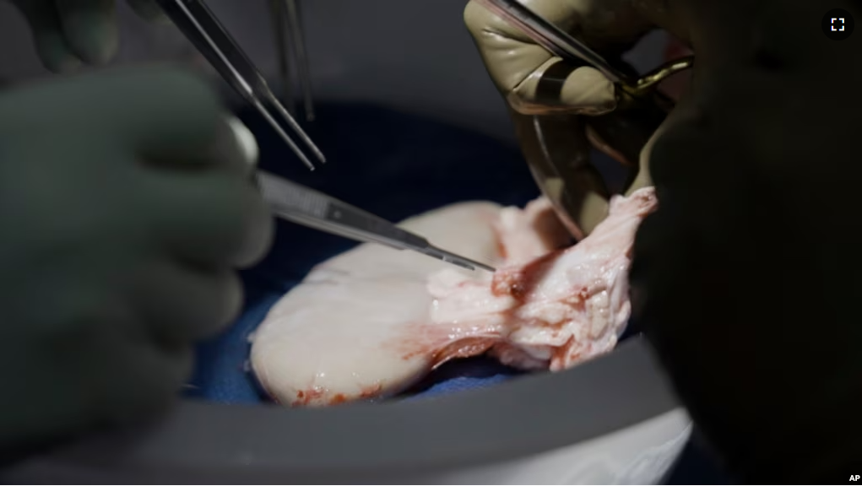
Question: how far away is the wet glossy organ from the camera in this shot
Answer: 20.9 inches

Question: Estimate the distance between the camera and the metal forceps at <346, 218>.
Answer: 15.4 inches

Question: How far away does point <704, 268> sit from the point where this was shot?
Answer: 12.7 inches

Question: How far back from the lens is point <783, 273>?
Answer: 12.3 inches

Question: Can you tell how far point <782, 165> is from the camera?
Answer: 12.3 inches

